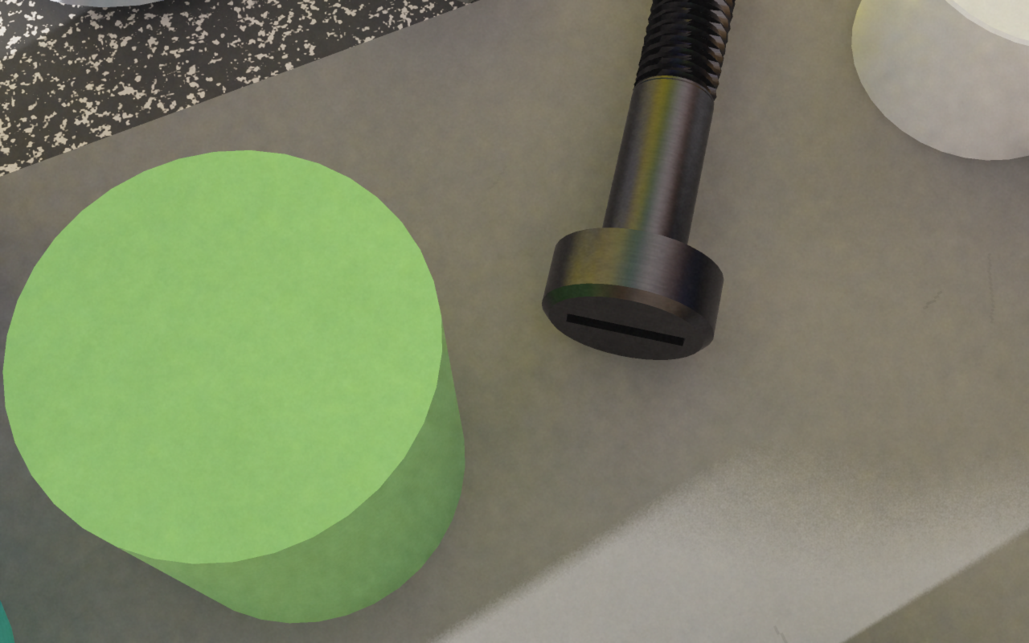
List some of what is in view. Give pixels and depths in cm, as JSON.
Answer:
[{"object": "cylinder", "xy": [242, 384], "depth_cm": 15.2}]

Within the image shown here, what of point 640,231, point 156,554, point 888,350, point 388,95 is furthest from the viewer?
point 388,95

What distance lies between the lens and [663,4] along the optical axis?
0.222 meters

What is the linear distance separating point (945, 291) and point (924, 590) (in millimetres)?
57

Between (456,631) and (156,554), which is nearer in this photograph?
(156,554)

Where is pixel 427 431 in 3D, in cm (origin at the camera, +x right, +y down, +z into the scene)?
(-1.1, 1.4, 15.4)

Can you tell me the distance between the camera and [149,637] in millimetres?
201

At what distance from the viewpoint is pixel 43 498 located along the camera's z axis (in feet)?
0.689

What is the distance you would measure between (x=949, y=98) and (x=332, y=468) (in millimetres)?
139

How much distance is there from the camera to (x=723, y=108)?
0.778ft

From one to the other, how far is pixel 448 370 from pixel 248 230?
1.33 inches

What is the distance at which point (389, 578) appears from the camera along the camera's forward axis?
0.192m

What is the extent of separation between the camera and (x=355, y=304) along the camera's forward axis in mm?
156

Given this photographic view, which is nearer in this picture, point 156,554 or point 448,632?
point 156,554

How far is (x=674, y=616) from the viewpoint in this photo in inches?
7.94

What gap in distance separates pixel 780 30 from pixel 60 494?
16.9 cm

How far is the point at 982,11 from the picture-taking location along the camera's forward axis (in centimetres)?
19.9

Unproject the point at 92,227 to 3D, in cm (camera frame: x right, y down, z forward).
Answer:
(-5.7, -1.3, 16.0)
